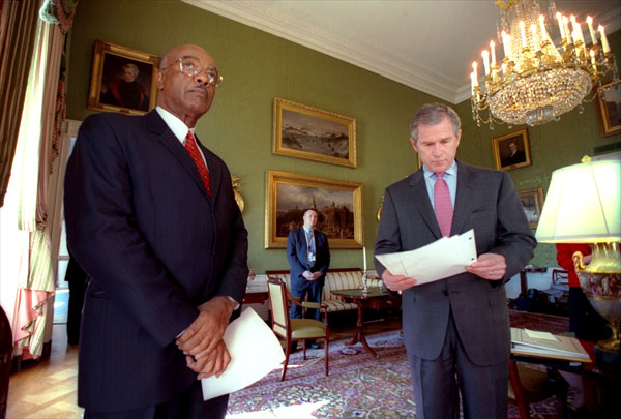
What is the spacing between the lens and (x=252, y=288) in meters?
5.31

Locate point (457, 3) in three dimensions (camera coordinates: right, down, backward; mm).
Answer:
(2743, -3831, -5973)

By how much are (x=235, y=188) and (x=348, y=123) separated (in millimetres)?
2973

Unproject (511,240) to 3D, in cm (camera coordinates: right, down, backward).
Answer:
(80, 12, -128)

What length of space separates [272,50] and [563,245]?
588cm

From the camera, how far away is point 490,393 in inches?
47.3

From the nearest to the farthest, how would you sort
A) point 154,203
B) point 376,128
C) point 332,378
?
point 154,203 → point 332,378 → point 376,128

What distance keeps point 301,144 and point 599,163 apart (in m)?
5.74

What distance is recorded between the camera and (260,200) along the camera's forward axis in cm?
585

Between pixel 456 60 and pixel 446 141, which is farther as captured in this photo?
pixel 456 60

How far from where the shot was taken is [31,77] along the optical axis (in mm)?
3297

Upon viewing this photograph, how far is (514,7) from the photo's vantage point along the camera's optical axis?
5.11 metres

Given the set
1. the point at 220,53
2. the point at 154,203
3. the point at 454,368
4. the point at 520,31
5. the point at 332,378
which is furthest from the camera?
the point at 220,53

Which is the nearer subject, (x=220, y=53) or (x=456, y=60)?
(x=220, y=53)

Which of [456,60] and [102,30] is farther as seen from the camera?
[456,60]

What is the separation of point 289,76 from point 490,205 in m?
5.93

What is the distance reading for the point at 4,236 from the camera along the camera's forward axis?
3.38 meters

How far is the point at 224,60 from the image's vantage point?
5.79m

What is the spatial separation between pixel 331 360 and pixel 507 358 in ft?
10.2

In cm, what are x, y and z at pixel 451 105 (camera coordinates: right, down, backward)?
(396, -293, -900)

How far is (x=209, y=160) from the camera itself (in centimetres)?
125

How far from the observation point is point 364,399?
2.88 meters

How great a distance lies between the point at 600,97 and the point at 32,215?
856cm
